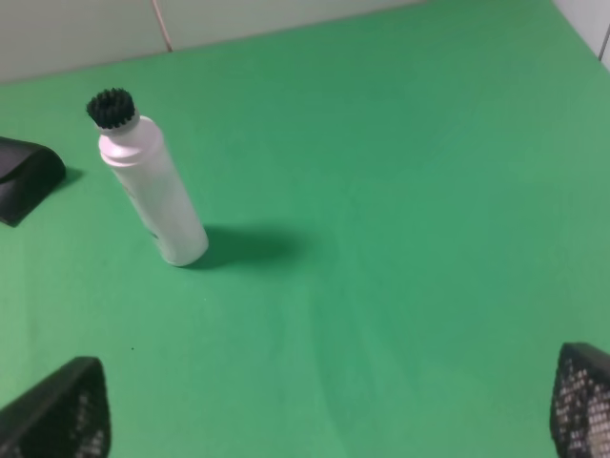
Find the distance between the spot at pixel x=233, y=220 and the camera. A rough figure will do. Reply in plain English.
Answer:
0.48 m or so.
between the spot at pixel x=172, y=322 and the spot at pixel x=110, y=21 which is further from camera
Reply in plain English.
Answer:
The spot at pixel x=110, y=21 is farther.
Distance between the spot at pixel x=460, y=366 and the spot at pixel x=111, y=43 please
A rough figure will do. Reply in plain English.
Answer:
My estimate is 0.49 m.
